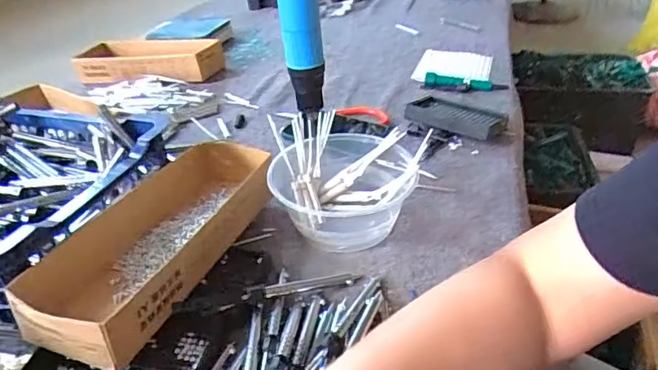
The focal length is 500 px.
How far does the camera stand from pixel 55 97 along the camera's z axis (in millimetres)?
923

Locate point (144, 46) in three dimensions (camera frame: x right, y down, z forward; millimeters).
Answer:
(-403, -302, 1105)

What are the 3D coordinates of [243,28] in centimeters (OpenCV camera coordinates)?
(-21.7, -39.9, 128.1)

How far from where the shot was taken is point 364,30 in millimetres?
1255

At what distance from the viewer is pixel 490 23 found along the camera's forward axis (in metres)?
1.220

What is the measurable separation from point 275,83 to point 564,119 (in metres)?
1.037

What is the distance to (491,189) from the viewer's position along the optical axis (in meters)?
0.651

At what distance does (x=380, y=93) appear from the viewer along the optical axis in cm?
92.3

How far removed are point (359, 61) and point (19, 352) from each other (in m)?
0.810

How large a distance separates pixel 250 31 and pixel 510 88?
0.680m

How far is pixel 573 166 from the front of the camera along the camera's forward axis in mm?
1270

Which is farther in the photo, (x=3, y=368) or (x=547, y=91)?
(x=547, y=91)

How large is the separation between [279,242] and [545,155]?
985 mm

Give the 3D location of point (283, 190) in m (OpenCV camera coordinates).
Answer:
(-0.056, 0.007, 0.621)

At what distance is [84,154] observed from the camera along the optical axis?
0.621 meters

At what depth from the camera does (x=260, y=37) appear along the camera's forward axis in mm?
1224

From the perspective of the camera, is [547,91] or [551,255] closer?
[551,255]

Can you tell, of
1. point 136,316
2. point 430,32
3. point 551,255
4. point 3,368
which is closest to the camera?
point 551,255

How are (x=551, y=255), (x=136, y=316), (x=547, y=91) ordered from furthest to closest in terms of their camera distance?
1. (x=547, y=91)
2. (x=136, y=316)
3. (x=551, y=255)

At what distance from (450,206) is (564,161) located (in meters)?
0.821

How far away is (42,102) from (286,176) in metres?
0.587

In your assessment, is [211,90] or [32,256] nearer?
[32,256]

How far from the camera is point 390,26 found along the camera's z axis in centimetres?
125.2
